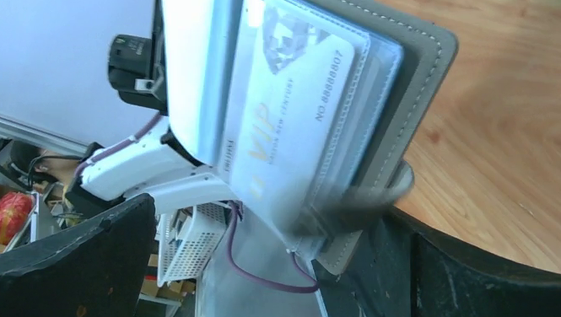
Depth to the whitish credit card at (293, 115), please.
Answer:
about 13.7 centimetres
Depth estimate for the holder at (423, 77), please.
Answer:
about 10.3 centimetres
Which is farther from the spot the photo was taken from, the spot at pixel (547, 264) or the spot at pixel (96, 277)?
Answer:
the spot at pixel (547, 264)
What's the depth of the spot at pixel (39, 272) in this frame?
Answer:
about 6.7 centimetres
the depth at the spot at pixel (499, 240)?
Answer:
about 28.9 centimetres
distance camera the spot at pixel (369, 141)
Answer:
about 12.0 centimetres
Distance of the spot at pixel (440, 250) from the lens?
Answer:
about 8.0 centimetres
